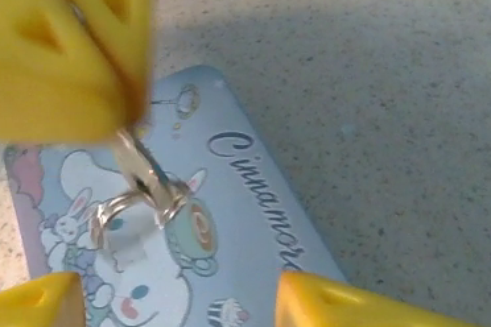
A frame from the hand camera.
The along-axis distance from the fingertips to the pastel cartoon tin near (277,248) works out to 10.8 cm.
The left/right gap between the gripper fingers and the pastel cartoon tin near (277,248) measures 4.5 cm right.
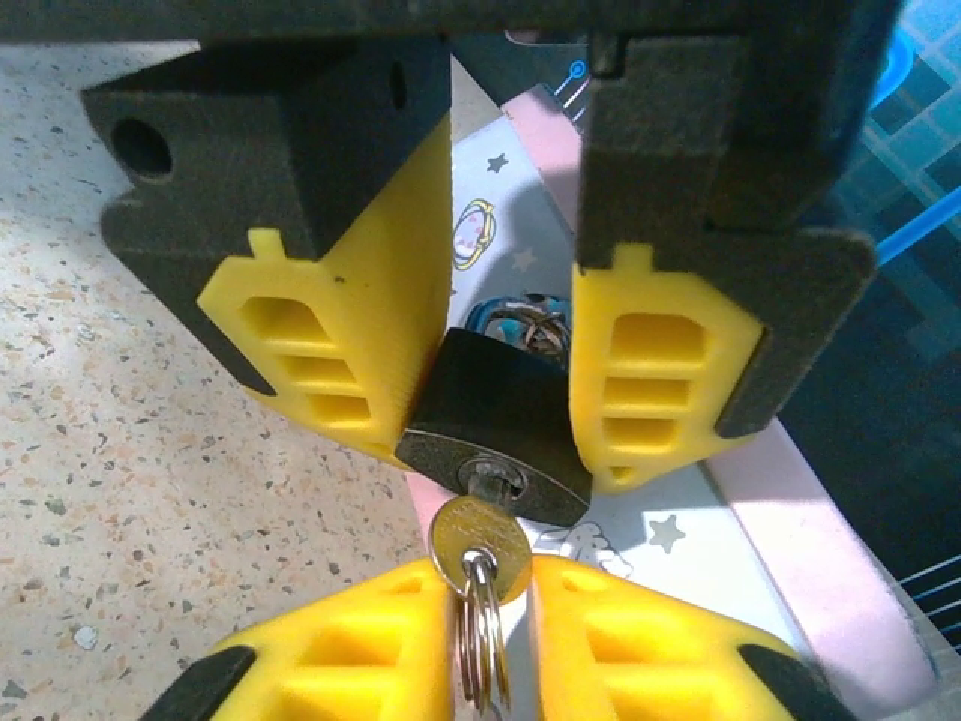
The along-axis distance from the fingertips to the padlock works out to 1.4 cm.
